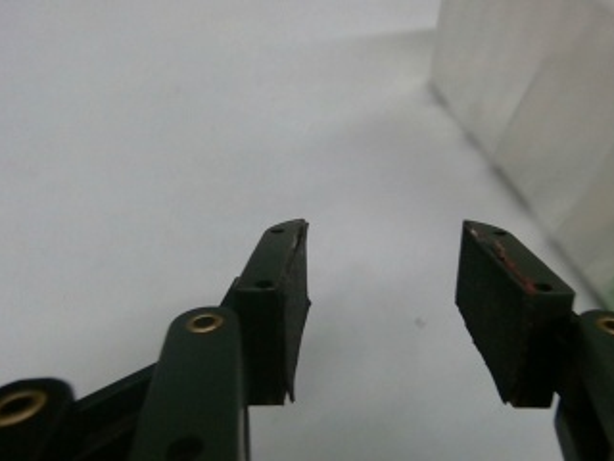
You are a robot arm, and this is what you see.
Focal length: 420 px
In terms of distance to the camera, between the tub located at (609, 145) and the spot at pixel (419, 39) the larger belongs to the spot at pixel (419, 39).
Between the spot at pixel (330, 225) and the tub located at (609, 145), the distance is 114 mm.
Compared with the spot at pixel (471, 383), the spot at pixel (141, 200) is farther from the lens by 51 mm.
